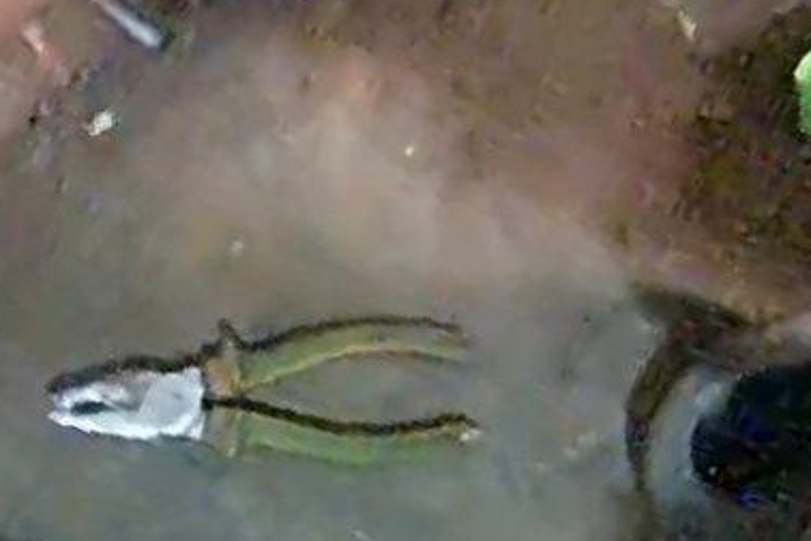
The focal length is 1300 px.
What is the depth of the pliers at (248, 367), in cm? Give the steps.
Opposite edges: (60, 375), (466, 359)
True size across the view: about 16.4 cm
Size in pixels = sqrt((466 - 60)^2 + (375 - 359)^2) = 406 px
Distance = focal length * true size / size in pixels = 1300 * 16.4 / 406 = 52.5 cm
